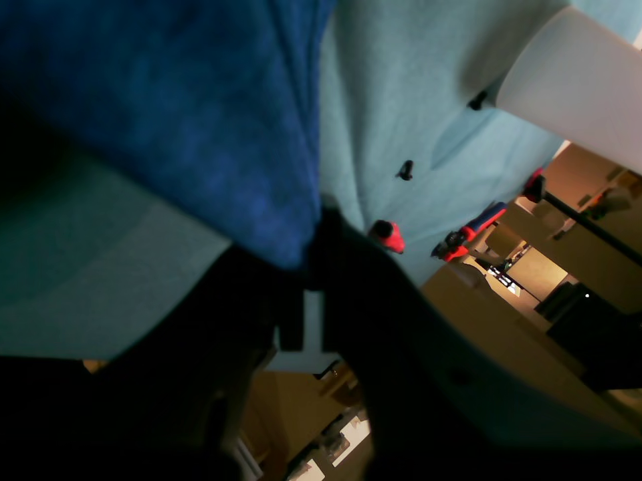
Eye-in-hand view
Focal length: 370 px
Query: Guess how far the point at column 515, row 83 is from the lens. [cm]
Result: 28.9 centimeters, roughly.
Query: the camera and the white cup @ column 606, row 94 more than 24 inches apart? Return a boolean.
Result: False
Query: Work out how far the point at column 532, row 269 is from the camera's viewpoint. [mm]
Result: It's 3979 millimeters away.
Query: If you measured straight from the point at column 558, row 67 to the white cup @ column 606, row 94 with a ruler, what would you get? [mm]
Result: Somewhere around 37 millimeters.
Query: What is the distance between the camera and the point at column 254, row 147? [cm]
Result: Approximately 7.7 centimeters.
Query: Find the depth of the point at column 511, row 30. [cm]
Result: I'd say 23.9 centimeters.
